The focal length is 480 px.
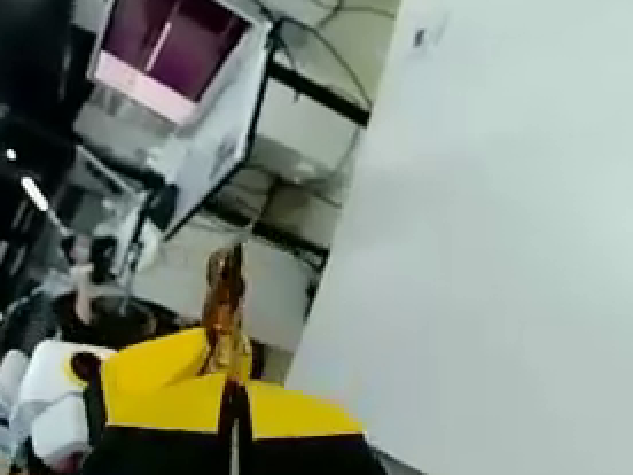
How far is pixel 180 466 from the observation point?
7.5 centimetres

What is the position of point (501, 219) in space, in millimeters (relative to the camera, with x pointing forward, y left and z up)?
(321, -129, 9)

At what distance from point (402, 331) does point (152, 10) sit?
0.601 meters

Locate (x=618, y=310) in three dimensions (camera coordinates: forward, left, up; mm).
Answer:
(215, -157, -44)

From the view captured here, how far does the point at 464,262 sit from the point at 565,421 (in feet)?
0.485

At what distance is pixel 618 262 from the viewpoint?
22.5 cm

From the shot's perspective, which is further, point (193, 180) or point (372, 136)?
point (193, 180)

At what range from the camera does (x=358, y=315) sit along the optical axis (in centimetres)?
43.4

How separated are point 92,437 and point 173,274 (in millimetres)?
1643

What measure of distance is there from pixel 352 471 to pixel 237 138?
1.823 ft

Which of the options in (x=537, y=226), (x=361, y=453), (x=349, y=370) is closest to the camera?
(x=361, y=453)

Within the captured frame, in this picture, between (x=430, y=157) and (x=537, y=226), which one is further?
(x=430, y=157)

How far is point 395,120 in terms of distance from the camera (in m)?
0.511

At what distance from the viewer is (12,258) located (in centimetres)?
469.1

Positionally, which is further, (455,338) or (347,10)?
(347,10)

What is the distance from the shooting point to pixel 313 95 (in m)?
0.895

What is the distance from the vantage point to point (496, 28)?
1.288 feet

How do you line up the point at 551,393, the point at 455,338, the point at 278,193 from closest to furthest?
the point at 551,393
the point at 455,338
the point at 278,193

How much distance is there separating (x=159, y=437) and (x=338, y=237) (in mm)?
450

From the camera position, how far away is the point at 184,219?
0.711 m

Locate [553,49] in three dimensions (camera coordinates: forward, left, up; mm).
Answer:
(317, -186, 131)

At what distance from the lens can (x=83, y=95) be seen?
15.270 ft

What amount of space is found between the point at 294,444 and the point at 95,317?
90.47 inches
